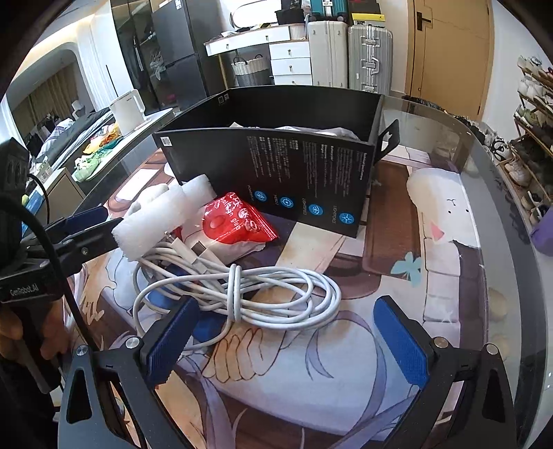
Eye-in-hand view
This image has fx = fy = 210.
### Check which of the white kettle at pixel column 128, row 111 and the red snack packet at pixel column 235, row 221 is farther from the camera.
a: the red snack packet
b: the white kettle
b

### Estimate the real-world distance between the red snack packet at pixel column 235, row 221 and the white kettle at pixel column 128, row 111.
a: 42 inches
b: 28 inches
a

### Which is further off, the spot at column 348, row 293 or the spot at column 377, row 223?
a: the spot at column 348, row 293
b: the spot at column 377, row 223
b

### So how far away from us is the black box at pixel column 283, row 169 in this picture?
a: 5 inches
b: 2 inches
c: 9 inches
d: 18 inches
a

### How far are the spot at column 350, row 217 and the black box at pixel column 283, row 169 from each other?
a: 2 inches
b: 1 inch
a

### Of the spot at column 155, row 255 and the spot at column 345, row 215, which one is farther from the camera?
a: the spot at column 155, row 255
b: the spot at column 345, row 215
b

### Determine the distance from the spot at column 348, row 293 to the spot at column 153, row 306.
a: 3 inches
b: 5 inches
b

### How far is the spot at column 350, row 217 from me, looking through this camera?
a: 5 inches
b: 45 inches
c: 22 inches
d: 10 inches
a

